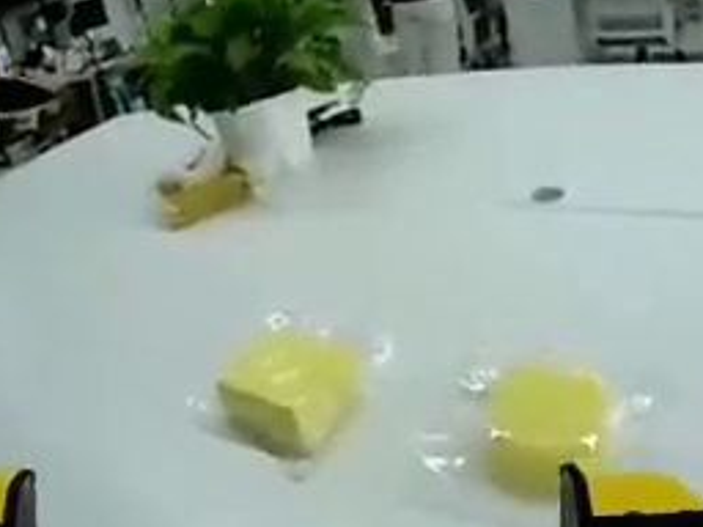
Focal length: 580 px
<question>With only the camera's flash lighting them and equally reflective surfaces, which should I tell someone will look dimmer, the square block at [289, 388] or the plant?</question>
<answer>the plant</answer>
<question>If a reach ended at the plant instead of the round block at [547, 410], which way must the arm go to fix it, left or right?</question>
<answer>right</answer>
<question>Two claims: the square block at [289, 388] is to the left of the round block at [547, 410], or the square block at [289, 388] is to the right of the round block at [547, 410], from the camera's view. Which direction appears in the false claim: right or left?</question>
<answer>right</answer>
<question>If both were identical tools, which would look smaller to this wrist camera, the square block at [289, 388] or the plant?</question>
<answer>the plant</answer>
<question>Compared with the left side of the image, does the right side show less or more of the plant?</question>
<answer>less</answer>
